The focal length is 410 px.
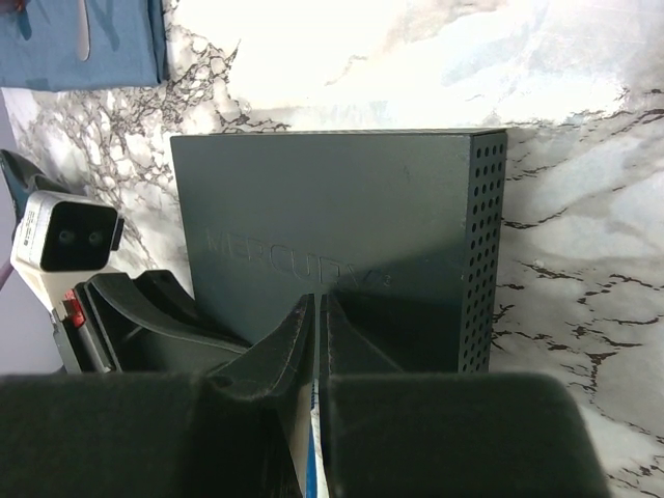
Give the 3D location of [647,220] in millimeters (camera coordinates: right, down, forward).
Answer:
(79, -8, 101)

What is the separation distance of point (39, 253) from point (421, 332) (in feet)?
0.712

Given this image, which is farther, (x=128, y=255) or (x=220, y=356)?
(x=128, y=255)

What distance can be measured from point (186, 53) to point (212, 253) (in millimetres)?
110

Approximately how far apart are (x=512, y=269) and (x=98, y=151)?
345mm

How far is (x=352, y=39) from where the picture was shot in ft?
0.478

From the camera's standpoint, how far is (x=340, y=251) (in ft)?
0.445

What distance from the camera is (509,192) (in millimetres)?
122

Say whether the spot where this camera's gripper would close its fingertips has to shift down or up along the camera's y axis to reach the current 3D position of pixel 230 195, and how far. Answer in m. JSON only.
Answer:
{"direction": "up", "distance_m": 0.043}

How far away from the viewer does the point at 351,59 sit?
14.8 cm

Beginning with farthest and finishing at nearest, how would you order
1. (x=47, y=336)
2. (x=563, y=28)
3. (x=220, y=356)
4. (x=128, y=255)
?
1. (x=47, y=336)
2. (x=128, y=255)
3. (x=220, y=356)
4. (x=563, y=28)

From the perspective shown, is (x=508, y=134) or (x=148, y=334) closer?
(x=508, y=134)

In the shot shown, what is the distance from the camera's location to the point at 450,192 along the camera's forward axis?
10.2 cm

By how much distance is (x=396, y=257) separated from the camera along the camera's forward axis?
0.392ft

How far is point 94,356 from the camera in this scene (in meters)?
0.207

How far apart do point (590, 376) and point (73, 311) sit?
9.14 inches

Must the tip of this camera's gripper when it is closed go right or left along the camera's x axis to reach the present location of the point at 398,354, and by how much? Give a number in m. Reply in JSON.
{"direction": "right", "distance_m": 0.026}

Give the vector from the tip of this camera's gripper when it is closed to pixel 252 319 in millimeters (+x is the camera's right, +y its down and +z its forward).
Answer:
(-32, 12, 41)

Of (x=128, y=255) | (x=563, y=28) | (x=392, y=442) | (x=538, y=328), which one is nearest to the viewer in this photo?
(x=392, y=442)

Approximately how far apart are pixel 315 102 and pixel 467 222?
0.092m

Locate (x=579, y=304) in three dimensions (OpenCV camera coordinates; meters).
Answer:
(0.071, 0.015, 0.117)

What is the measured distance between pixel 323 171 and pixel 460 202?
4.8 cm

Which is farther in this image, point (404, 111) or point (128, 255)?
point (128, 255)

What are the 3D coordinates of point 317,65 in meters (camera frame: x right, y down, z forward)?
(-0.007, -0.073, 0.159)

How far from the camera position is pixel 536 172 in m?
0.116

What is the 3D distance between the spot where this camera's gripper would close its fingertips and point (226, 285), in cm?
6.9

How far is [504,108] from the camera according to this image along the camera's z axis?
0.385 feet
